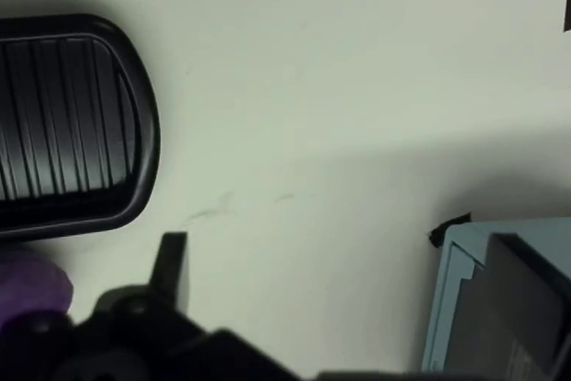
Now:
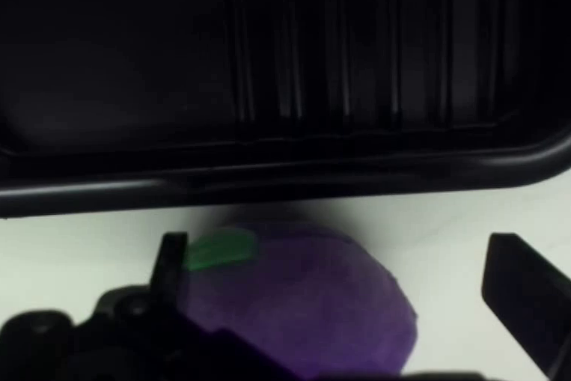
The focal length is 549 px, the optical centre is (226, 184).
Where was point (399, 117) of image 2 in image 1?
[64, 196]
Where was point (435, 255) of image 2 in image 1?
[96, 256]
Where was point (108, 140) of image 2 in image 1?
out of view
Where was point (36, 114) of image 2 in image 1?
out of view
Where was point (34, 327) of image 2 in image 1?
on the gripper
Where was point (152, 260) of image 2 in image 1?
out of view
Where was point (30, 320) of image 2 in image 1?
on the gripper
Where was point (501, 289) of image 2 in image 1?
on the gripper
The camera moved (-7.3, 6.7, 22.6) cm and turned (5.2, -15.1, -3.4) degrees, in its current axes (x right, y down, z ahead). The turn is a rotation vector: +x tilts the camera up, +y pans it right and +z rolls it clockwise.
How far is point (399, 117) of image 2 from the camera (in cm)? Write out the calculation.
Same point in image 1: (64, 196)
Lens distortion: small
Corrected for the turn = (64, 196) rotated by (-5.2, 15.1, 3.4) degrees = (211, 240)
Shift in x = 211 - 399 = -188 px
Pixels from centre = 211 - 226 = -15 px
Depth = (focal length × move right - pixels from centre × move ahead) / shift = (549 × (-7.3) - (-15) × 22.6) / (-188) = (-4007.7 - (-339)) / (-188) = -3668.7 / (-188) = 19.5 cm
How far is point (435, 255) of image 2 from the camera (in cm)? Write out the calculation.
Same point in image 1: (96, 256)
Lens distortion: small
Corrected for the turn = (96, 256) rotated by (-5.2, 15.1, 3.4) degrees = (237, 301)
Shift in x = 237 - 435 = -198 px
Pixels from centre = 237 - 226 = 11 px
Depth = (focal length × move right - pixels from centre × move ahead) / shift = (549 × (-7.3) - 11 × 22.6) / (-198) = (-4007.7 - 248.6) / (-198) = -4256.3 / (-198) = 21.5 cm
